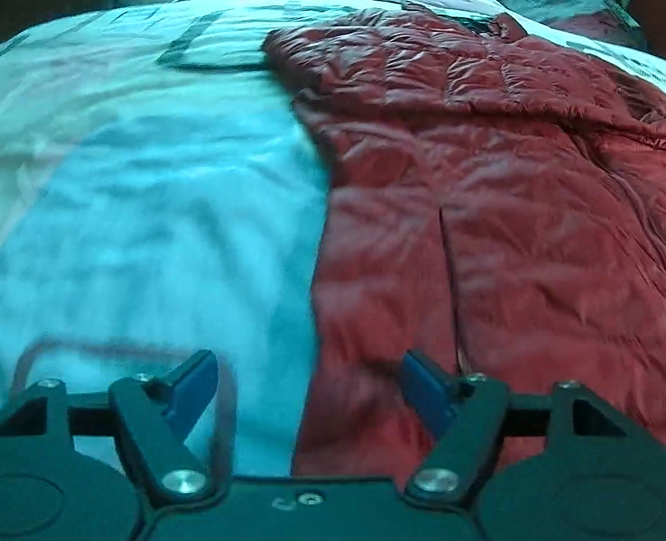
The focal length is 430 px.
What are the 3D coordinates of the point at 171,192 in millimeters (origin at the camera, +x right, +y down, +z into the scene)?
(-89, -43, 225)

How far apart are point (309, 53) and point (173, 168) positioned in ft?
0.52

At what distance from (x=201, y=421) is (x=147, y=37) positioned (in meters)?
0.45

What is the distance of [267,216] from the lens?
21.5 centimetres

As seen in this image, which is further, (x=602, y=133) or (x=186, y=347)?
(x=602, y=133)

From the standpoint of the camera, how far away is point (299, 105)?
0.29 metres

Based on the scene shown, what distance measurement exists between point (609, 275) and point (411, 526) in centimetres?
18.6

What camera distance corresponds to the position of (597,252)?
0.641 ft

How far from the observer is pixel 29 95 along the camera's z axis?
31.0cm

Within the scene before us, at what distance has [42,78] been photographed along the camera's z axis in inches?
13.23

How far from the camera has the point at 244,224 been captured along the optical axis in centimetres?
21.1

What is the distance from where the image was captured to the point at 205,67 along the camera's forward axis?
0.35m

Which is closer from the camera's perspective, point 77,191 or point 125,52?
point 77,191

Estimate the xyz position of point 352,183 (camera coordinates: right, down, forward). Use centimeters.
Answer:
(1.0, -4.5, 22.4)

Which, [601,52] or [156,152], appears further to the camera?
[601,52]

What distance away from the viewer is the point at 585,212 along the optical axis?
0.22 meters

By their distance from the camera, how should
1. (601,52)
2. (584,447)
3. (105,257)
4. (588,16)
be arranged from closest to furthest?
(584,447)
(105,257)
(601,52)
(588,16)

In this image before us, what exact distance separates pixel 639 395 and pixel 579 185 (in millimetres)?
143

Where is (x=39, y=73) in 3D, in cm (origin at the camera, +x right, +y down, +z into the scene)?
(-31.1, -20.9, 34.6)

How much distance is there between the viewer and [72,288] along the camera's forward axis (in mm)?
176

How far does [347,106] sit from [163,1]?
1697mm

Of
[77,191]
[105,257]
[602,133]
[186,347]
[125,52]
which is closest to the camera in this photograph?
[186,347]

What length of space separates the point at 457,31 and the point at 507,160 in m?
0.25
